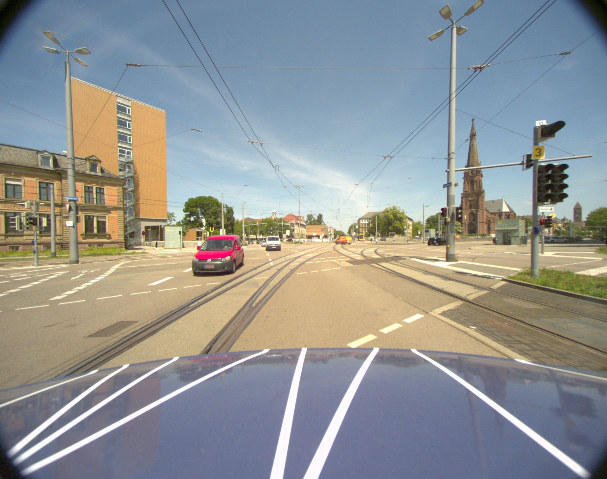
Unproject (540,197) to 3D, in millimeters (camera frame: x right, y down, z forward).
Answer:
(6653, -1248, 6017)

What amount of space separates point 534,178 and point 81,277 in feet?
58.9

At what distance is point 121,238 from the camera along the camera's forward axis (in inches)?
1271

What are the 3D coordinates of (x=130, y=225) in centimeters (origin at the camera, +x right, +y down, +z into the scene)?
(-4477, -421, 5489)

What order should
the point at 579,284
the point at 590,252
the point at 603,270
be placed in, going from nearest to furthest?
the point at 579,284 → the point at 603,270 → the point at 590,252

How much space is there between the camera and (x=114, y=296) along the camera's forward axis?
260 inches

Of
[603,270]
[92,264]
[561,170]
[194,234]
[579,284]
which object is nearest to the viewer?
[561,170]

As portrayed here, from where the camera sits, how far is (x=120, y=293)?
7.06 m

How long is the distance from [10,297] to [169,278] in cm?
434

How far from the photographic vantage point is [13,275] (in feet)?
35.1

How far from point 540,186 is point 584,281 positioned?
3.67 metres

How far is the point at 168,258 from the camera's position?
62.4ft

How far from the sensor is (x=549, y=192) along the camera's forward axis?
592 centimetres

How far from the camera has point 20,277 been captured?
10.1 m

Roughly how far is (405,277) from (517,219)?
39.3 m

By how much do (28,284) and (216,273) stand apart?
759 centimetres

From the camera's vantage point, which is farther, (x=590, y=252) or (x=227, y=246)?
(x=590, y=252)

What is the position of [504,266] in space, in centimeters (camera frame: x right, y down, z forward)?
(1056, 130, 1126)

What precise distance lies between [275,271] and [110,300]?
637cm

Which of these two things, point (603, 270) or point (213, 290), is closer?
point (213, 290)

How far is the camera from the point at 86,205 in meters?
29.5

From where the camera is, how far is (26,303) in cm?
619
